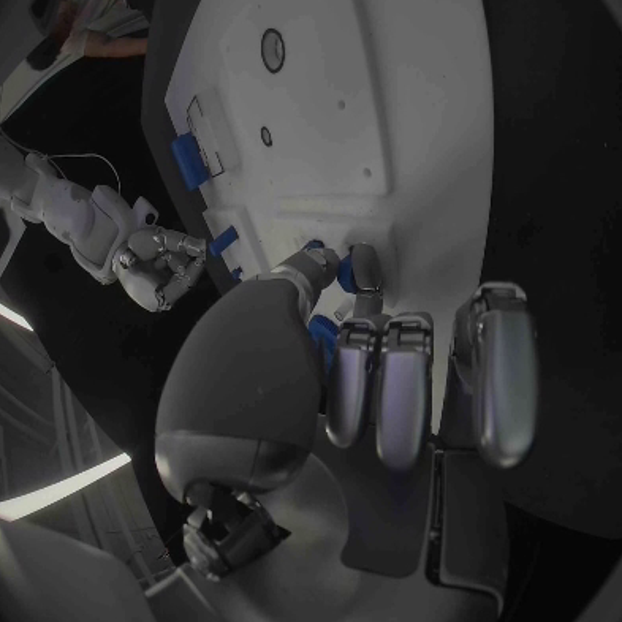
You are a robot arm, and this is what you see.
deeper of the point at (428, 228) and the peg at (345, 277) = The peg at (345, 277).
